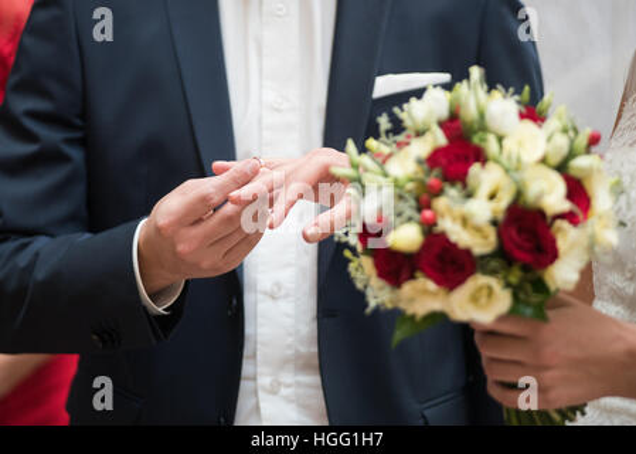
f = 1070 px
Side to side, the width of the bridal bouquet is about 23.1 cm.
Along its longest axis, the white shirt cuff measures 9.6 cm.
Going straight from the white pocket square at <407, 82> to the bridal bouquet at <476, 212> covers 33.4 cm.
